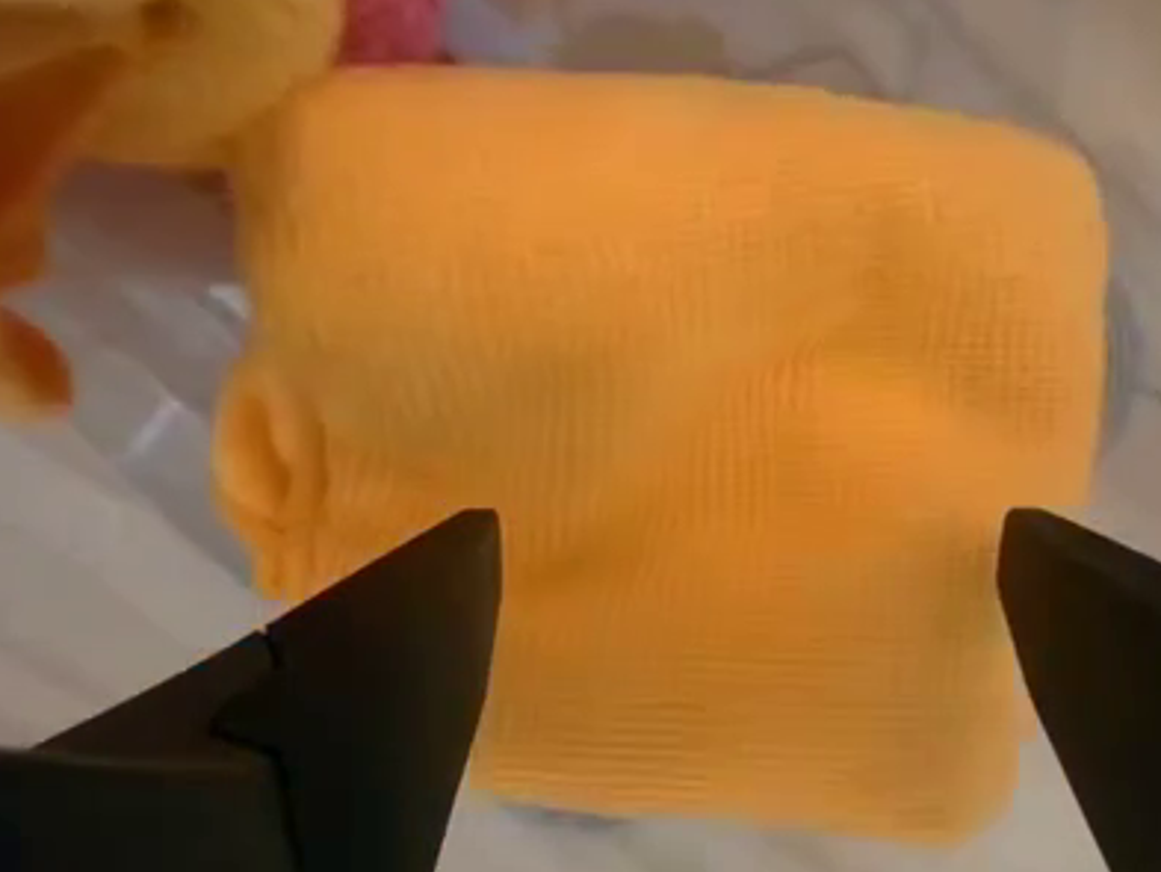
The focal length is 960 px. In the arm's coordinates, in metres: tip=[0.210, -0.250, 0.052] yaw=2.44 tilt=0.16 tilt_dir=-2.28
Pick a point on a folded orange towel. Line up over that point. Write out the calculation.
Folded orange towel: pixel (683, 438)
Spot straight below the gripper: (758, 490)
Error right in the image: about -0.010 m
Error up in the image: about 0.007 m
Image right, in the arm's axes = (cos(yaw), sin(yaw)) = (cos(2.44), sin(2.44)) = (-0.764, 0.645)
Image up, in the arm's axes = (-sin(yaw), cos(yaw)) = (-0.645, -0.764)
Move = error right * image right + error up * image up = -0.010 * (-0.764, 0.645) + 0.007 * (-0.645, -0.764) = (0.003, -0.012) m
Target = tip + move = (0.210, -0.250) + (0.003, -0.012) = (0.213, -0.262) m
Distance to move = sqrt(0.003^2 + (-0.012)^2) = 0.012 m
Lined up already (within 0.02 m)? 0.012 < 0.02, so yes
